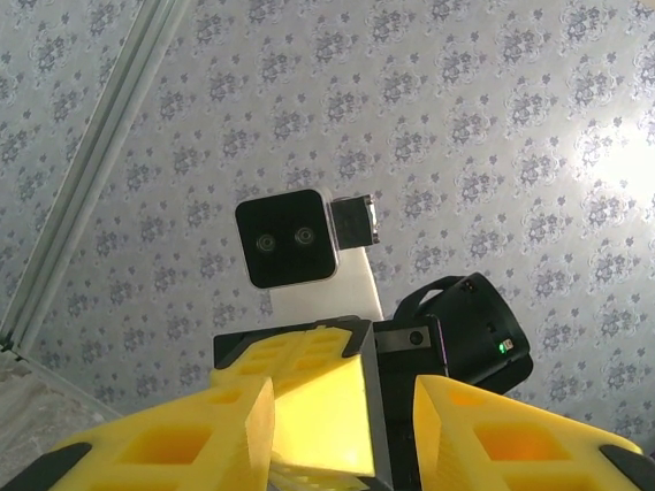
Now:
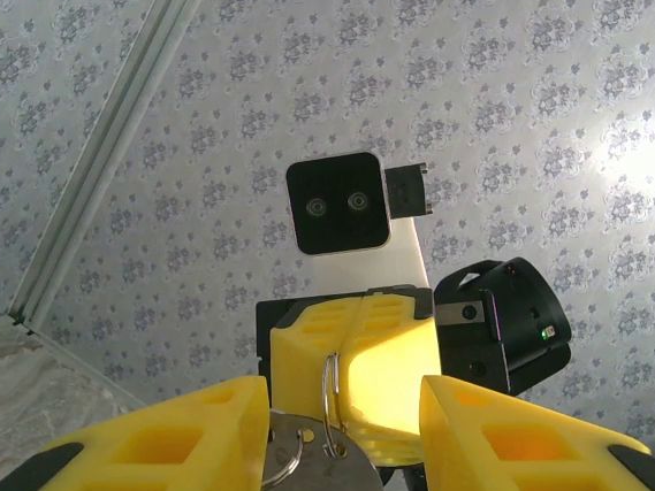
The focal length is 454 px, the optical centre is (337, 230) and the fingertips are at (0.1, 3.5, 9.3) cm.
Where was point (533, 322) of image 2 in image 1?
[490, 336]
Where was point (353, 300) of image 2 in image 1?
[297, 335]
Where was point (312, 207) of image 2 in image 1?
[262, 243]
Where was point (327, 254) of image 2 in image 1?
[279, 287]
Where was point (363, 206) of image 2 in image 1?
[309, 240]
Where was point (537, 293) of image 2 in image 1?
[493, 308]
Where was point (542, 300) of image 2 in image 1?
[498, 315]
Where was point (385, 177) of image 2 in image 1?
[330, 211]
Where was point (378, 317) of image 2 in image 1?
[310, 355]
